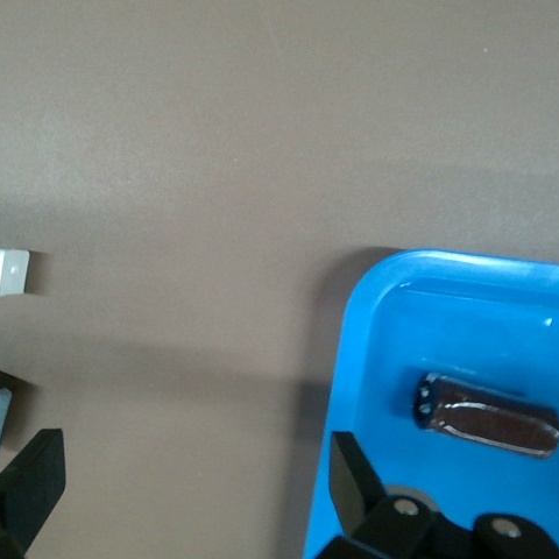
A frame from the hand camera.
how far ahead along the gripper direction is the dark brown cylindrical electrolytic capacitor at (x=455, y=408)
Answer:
It's 5.4 centimetres.
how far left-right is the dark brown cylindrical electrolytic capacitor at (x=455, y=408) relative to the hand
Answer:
Looks like 12.3 centimetres to the right.
